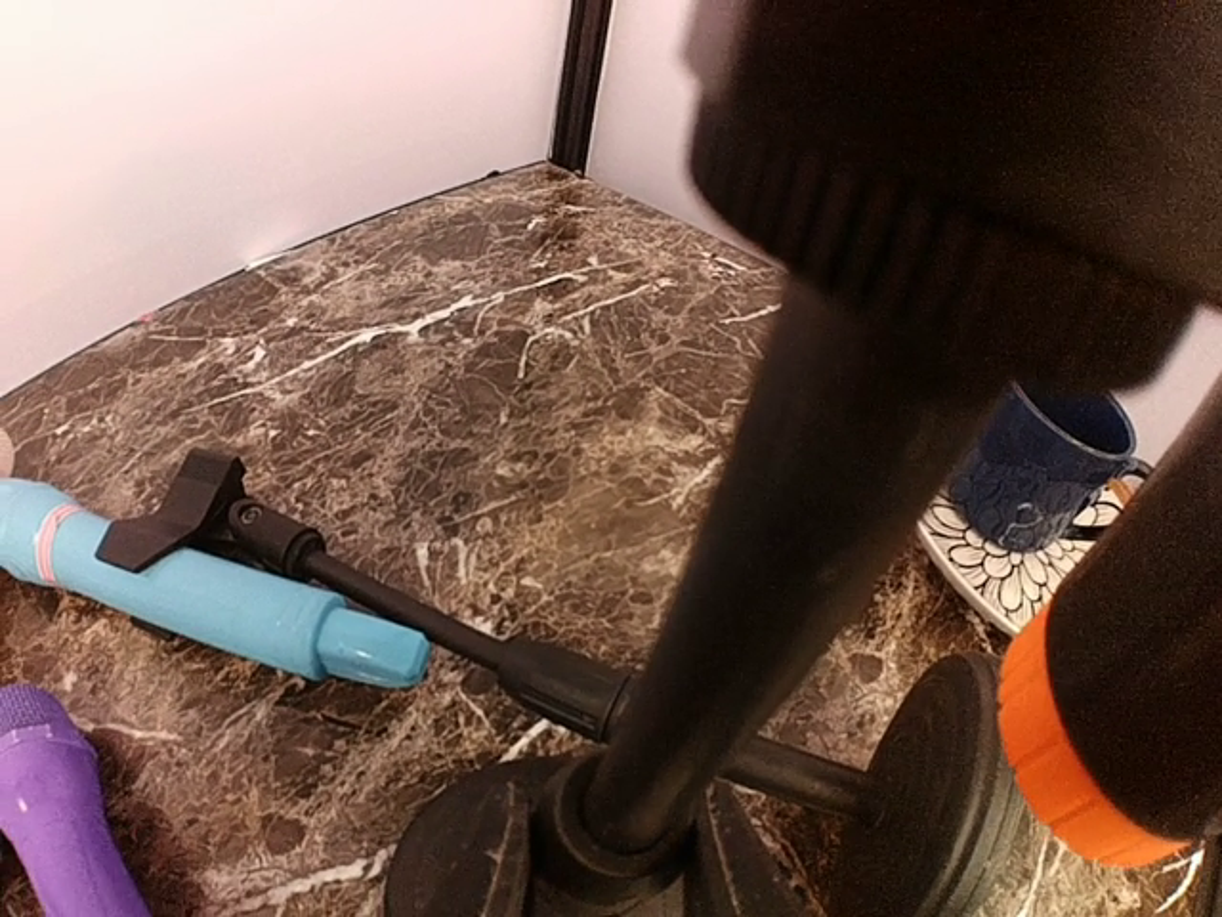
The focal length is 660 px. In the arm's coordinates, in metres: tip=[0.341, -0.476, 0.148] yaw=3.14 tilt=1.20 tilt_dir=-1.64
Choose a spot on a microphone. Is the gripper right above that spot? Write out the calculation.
Microphone: pixel (73, 820)
Where the gripper would land: (610, 809)
Gap right in the image ≈ -0.156 m
Gap up in the image ≈ -0.009 m
Image right, in the arm's axes = (cos(yaw), sin(yaw)) = (cos(3.14), sin(3.14)) = (-1.000, 0.002)
Image up, in the arm's axes = (-sin(yaw), cos(yaw)) = (-0.002, -1.000)
Move = gap right * image right + gap up * image up = -0.156 * (-1.000, 0.002) + (-0.009) * (-0.002, -1.000) = (0.156, 0.009) m
Target = tip + move = (0.341, -0.476) + (0.156, 0.009) = (0.497, -0.467) m
Distance to move = sqrt(0.156^2 + 0.009^2) = 0.156 m
Lined up (within 0.02 m)? 0.156 >= 0.02, so no
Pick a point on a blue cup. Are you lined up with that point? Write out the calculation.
Blue cup: pixel (1051, 449)
Where the gripper would land: (610, 809)
Gap right in the image ≈ 0.224 m
Gap up in the image ≈ 0.160 m
Image right, in the arm's axes = (cos(yaw), sin(yaw)) = (cos(3.14), sin(3.14)) = (-1.000, 0.002)
Image up, in the arm's axes = (-sin(yaw), cos(yaw)) = (-0.002, -1.000)
Move = gap right * image right + gap up * image up = 0.224 * (-1.000, 0.002) + 0.160 * (-0.002, -1.000) = (-0.224, -0.160) m
Target = tip + move = (0.341, -0.476) + (-0.224, -0.160) = (0.117, -0.636) m
Distance to move = sqrt((-0.224)^2 + (-0.160)^2) = 0.275 m
Lined up (within 0.02 m)? 0.275 >= 0.02, so no
